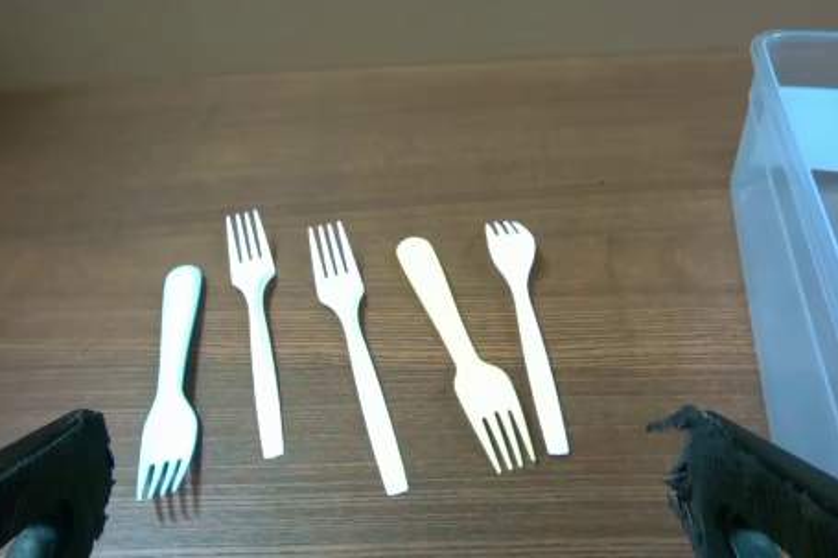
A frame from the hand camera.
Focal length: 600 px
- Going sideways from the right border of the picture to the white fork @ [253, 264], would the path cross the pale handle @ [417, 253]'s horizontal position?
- Yes
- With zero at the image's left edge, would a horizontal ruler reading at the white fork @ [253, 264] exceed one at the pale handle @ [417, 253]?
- No
